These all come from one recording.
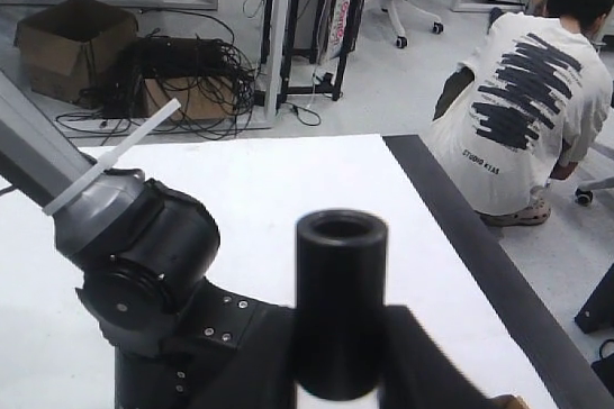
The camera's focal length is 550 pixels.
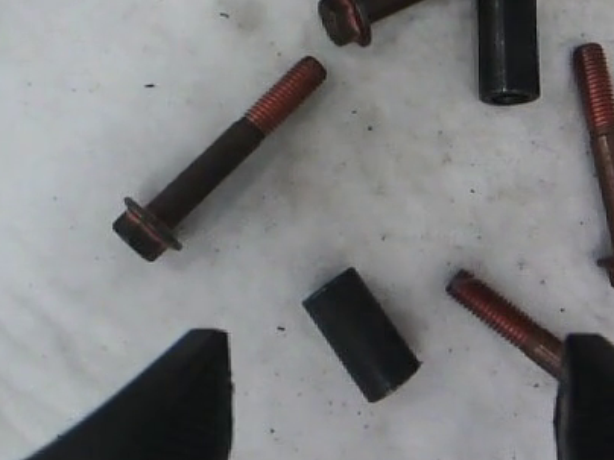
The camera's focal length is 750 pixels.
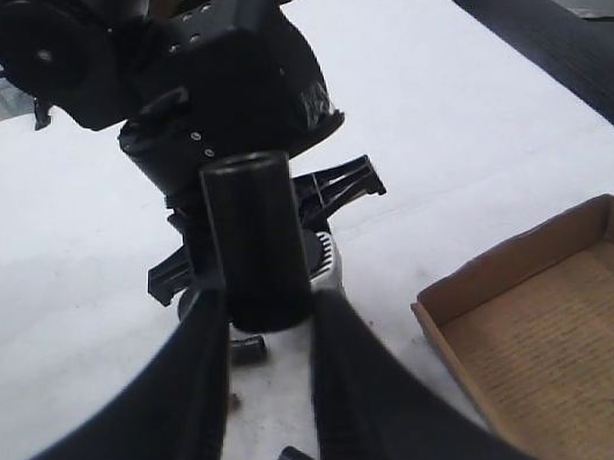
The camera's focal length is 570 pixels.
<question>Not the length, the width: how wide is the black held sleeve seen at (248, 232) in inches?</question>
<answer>0.7 inches</answer>
